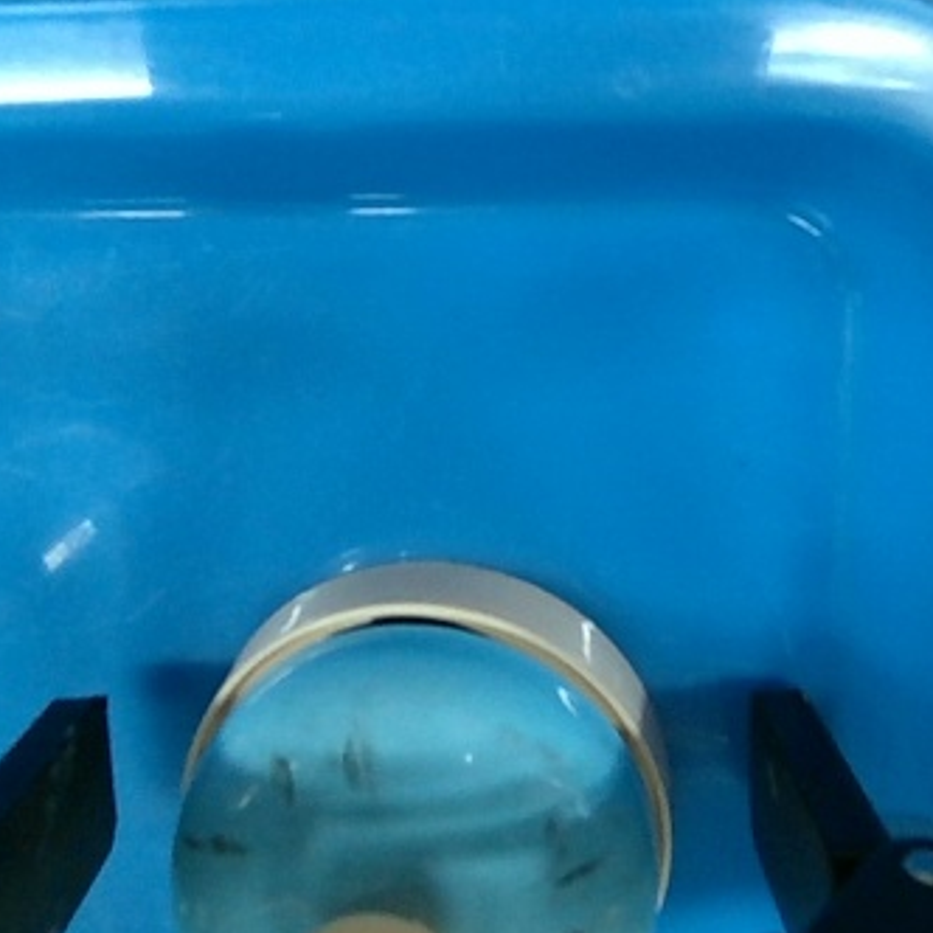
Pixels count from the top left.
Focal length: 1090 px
The tray at (439, 338): nearer than 4.6 centimetres to the end effector's fingertips? -> no
Q: how far are the fingertips from the round bell at (422, 774)? Round it. Reply in plain English. -> Distance from the fingertips to the round bell at (422, 774): 5 centimetres.
